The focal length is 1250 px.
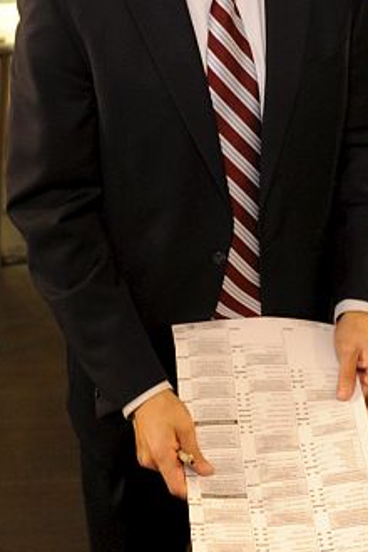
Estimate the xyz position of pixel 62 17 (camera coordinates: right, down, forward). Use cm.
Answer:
(-14, -31, 150)

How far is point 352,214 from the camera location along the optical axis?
5.36 ft

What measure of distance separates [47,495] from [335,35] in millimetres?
1640

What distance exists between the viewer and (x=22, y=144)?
1510mm

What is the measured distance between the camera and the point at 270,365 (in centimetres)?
137

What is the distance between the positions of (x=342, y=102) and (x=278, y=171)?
130mm

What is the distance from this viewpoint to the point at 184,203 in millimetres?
1530

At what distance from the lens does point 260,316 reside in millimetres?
1501

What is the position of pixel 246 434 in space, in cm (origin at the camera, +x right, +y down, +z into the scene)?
(7, 17, 130)

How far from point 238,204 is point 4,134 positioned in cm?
216

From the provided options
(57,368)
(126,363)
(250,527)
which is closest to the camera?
(250,527)

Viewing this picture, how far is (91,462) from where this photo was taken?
5.68 feet

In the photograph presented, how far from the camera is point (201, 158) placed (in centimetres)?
151

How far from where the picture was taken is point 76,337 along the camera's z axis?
1.51 m

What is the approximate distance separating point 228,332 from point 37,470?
67.4 inches

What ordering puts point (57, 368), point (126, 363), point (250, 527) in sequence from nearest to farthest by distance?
point (250, 527) → point (126, 363) → point (57, 368)

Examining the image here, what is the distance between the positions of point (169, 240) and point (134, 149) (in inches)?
4.6

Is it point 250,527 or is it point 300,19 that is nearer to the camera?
point 250,527

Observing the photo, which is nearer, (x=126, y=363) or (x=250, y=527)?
(x=250, y=527)

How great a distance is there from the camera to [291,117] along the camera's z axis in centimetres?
154

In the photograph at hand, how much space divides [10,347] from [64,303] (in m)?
2.20

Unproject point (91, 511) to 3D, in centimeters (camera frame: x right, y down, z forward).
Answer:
(-13, 34, 177)
